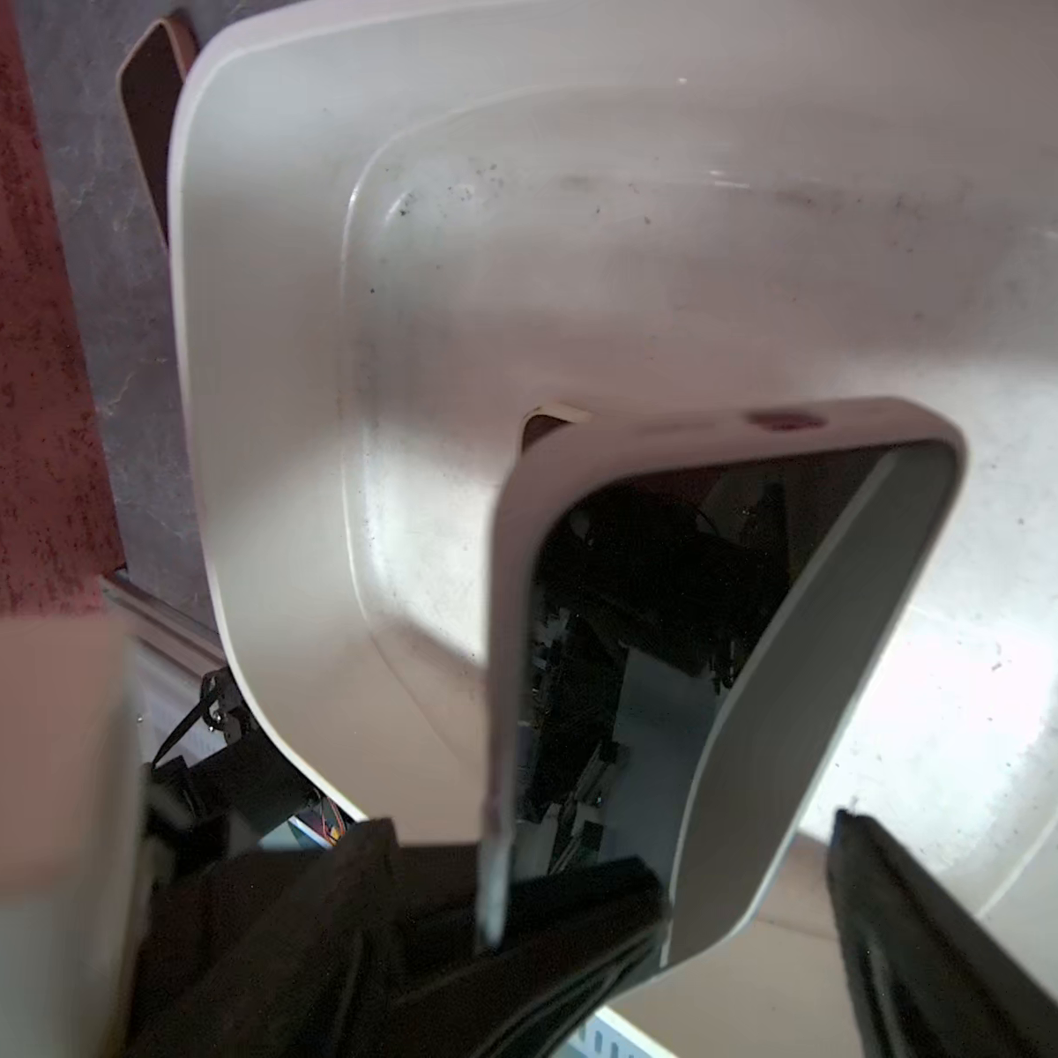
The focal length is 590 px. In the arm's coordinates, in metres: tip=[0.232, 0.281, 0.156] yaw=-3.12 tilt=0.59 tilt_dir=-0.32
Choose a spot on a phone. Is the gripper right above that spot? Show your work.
Phone: at (160, 60)
Going straight down, the gripper lands at: (823, 574)
Gap right in the picture ≈ -0.369 m
Gap up in the picture ≈ 0.210 m
Picture right, in the arm's axes = (cos(yaw), sin(yaw)) = (cos(-3.12), sin(-3.12)) = (-1.000, -0.022)
Picture up, in the arm's axes = (-sin(yaw), cos(yaw)) = (0.022, -1.000)
Move = gap right · picture right + gap up · picture up = -0.369 · (-1.000, -0.022) + 0.210 · (0.022, -1.000) = (0.374, -0.202) m
Target = tip + move = (0.232, 0.281) + (0.374, -0.202) = (0.606, 0.079) m
Length of the move = √(0.374² + (-0.202)²) = 0.425 m
Lined up (within 0.02 m)? 0.425 ≥ 0.02, so no
